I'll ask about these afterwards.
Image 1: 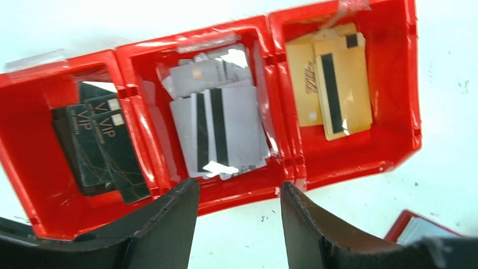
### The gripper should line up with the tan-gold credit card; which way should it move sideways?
right

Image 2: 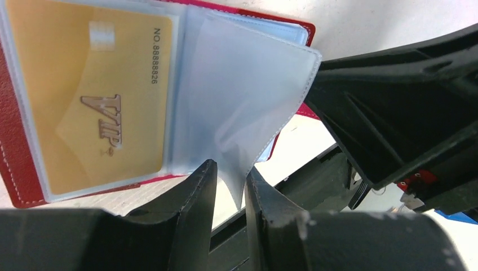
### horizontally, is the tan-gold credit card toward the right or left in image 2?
left

